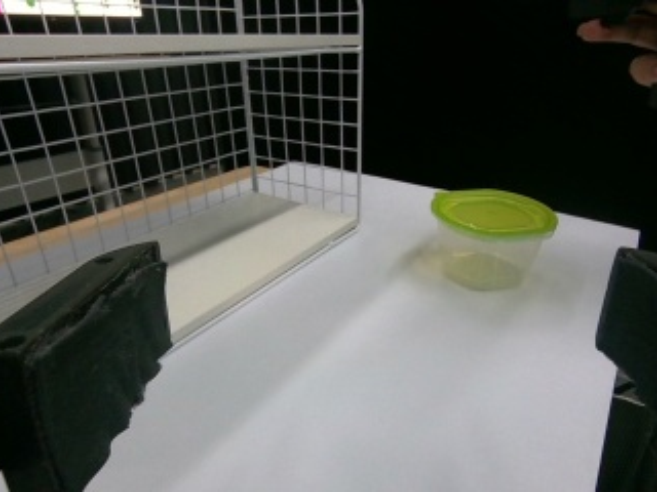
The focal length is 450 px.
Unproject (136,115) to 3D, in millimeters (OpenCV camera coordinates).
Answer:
(-227, -155, 533)

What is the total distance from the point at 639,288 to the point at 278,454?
208 millimetres

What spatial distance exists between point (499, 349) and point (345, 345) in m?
0.109

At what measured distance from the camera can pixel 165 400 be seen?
27.4 centimetres

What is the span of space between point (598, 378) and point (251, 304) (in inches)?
10.09

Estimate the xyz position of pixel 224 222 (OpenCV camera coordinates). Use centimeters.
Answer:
(-11.1, -2.6, 48.5)

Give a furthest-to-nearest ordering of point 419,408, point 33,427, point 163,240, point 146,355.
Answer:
point 163,240 → point 419,408 → point 146,355 → point 33,427

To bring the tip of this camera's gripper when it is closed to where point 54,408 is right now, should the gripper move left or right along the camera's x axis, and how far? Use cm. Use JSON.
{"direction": "left", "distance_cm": 4.9}

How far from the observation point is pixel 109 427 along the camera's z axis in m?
0.072

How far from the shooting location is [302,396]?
0.275m

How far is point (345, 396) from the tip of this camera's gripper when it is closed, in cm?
18.3

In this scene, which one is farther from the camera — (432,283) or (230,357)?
(432,283)

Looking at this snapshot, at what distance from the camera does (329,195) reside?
597 millimetres

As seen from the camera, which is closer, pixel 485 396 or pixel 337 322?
pixel 485 396

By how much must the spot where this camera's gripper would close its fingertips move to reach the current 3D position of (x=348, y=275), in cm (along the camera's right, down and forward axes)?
(0.5, 2.0, 29.6)

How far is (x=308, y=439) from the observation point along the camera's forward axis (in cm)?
24.6

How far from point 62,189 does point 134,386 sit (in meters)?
0.492

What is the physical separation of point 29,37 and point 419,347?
28.2 cm

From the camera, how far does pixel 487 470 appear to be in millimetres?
227

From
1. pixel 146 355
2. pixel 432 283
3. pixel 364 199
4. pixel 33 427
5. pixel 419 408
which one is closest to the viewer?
pixel 33 427

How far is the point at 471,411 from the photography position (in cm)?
26.3

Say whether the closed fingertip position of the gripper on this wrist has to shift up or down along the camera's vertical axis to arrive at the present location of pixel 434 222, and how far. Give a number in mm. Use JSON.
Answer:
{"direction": "up", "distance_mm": 35}

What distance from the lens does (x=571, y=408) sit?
26.3 cm

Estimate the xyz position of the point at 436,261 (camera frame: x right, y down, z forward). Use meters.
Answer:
(0.105, 0.015, 0.431)

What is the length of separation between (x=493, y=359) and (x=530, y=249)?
0.101 metres

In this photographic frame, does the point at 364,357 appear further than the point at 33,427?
Yes

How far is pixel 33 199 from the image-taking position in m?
0.467
